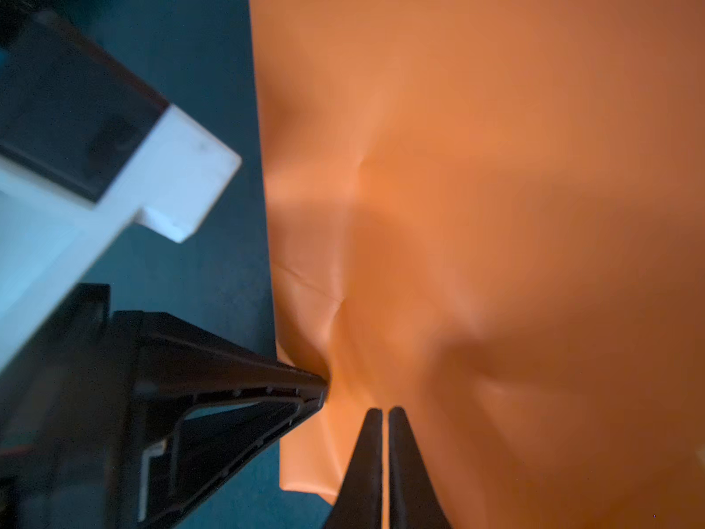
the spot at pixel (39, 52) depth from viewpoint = 7 centimeters
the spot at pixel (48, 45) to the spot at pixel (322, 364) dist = 13 centimeters
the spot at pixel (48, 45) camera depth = 7 centimeters
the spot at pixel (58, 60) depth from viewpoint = 7 centimeters
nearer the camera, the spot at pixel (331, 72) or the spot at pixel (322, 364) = The spot at pixel (331, 72)
